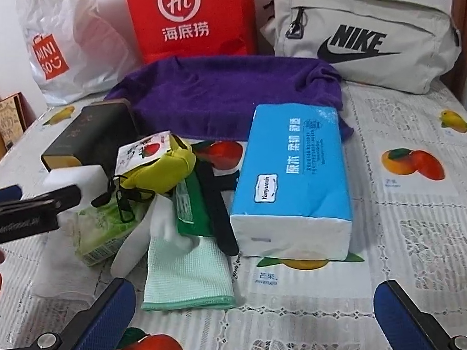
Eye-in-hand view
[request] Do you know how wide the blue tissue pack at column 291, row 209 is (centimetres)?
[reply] around 8.4 cm
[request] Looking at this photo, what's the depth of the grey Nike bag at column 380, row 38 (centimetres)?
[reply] around 38.1 cm
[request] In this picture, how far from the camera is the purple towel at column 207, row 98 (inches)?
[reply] around 16.7 in
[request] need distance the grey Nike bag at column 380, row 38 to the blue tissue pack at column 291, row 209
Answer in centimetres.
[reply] around 38.2 cm
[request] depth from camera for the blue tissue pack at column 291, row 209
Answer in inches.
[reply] around 7.6 in
